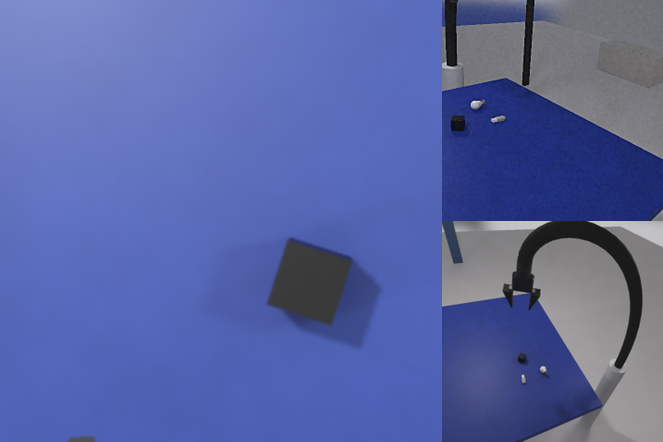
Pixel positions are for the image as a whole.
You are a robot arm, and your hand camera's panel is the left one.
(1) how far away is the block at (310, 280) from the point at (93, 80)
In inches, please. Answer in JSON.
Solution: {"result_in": 5.8}
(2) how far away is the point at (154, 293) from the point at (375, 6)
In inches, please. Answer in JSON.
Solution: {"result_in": 6.9}
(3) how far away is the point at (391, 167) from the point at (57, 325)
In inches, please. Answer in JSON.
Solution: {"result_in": 7.2}
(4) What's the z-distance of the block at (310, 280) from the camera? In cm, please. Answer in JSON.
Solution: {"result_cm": 45.2}
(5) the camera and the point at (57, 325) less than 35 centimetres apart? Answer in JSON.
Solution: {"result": false}
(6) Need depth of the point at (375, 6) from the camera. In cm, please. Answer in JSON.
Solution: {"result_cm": 47.7}
